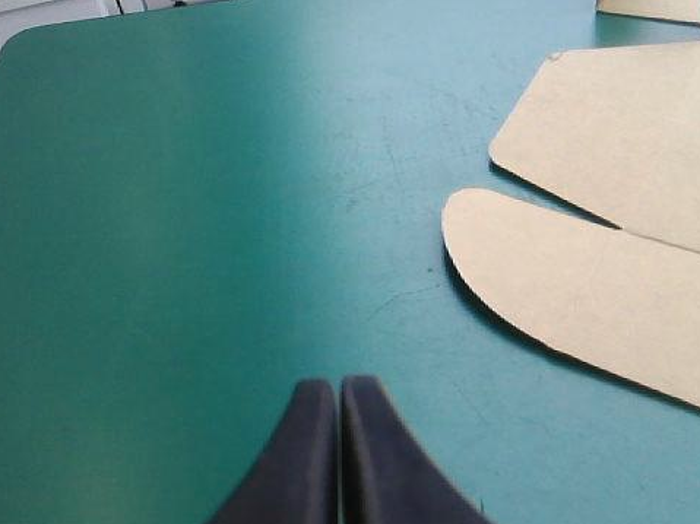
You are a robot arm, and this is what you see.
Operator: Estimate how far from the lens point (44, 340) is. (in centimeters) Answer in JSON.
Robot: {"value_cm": 38}
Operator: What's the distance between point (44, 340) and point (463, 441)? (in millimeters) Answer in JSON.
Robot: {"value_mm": 224}
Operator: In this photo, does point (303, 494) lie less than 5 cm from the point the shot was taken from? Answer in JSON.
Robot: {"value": false}
